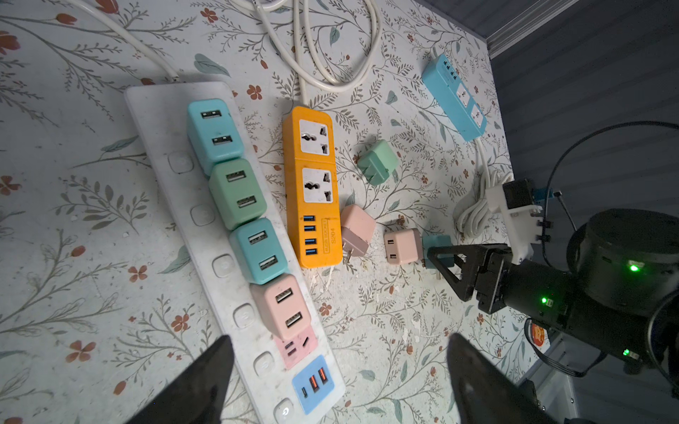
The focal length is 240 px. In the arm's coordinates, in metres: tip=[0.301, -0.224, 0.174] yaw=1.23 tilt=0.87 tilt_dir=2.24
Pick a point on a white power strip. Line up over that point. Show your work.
White power strip: at (156, 103)
Going straight down, the gripper lands at: (274, 315)
Gap right in the picture ≈ -0.089 m
Gap up in the picture ≈ 0.146 m
Picture right, in the arm's axes = (cos(yaw), sin(yaw)) = (cos(1.23), sin(1.23)) = (0.334, 0.942)
Picture up, in the arm's axes = (-sin(yaw), cos(yaw)) = (-0.942, 0.334)
Move = gap right * picture right + gap up * picture up = -0.089 * (0.334, 0.942) + 0.146 * (-0.942, 0.334) = (-0.167, -0.035) m
New position = tip + move = (0.301, -0.224) + (-0.167, -0.035) = (0.134, -0.259) m
Length of the move = sqrt((-0.167)^2 + (-0.035)^2) = 0.171 m
Lined up to begin with (within 0.02 m)? 0.171 >= 0.02, so no
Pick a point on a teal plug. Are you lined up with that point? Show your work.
Teal plug: at (378, 162)
Going straight down, the gripper lands at: (274, 315)
Gap right in the picture ≈ 0.138 m
Gap up in the picture ≈ 0.155 m
Picture right, in the arm's axes = (cos(yaw), sin(yaw)) = (cos(1.23), sin(1.23)) = (0.334, 0.942)
Picture up, in the arm's axes = (-sin(yaw), cos(yaw)) = (-0.942, 0.334)
Move = gap right * picture right + gap up * picture up = 0.138 * (0.334, 0.942) + 0.155 * (-0.942, 0.334) = (-0.100, 0.182) m
New position = tip + move = (0.301, -0.224) + (-0.100, 0.182) = (0.201, -0.042) m
Length of the move = sqrt((-0.100)^2 + 0.182^2) = 0.208 m
Lined up (within 0.02 m)? 0.208 >= 0.02, so no
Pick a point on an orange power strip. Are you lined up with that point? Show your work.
Orange power strip: at (314, 233)
Going straight down, the gripper lands at: (274, 315)
Gap right in the picture ≈ 0.051 m
Gap up in the picture ≈ 0.063 m
Picture right, in the arm's axes = (cos(yaw), sin(yaw)) = (cos(1.23), sin(1.23)) = (0.334, 0.942)
Picture up, in the arm's axes = (-sin(yaw), cos(yaw)) = (-0.942, 0.334)
Move = gap right * picture right + gap up * picture up = 0.051 * (0.334, 0.942) + 0.063 * (-0.942, 0.334) = (-0.042, 0.069) m
New position = tip + move = (0.301, -0.224) + (-0.042, 0.069) = (0.259, -0.155) m
Length of the move = sqrt((-0.042)^2 + 0.069^2) = 0.081 m
Lined up (within 0.02 m)? 0.081 >= 0.02, so no
